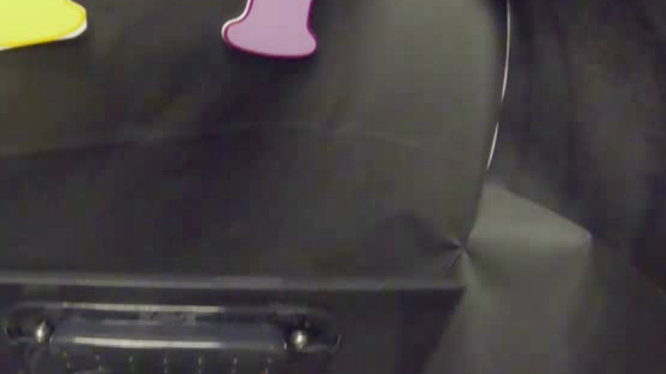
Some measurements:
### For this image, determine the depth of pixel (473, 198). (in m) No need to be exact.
about 0.64 m

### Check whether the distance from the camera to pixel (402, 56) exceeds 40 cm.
yes

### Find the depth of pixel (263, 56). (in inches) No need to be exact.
about 21 in

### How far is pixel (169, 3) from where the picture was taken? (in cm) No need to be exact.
about 44 cm

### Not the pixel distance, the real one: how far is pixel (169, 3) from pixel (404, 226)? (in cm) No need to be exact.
about 52 cm

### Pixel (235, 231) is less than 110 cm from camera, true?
yes

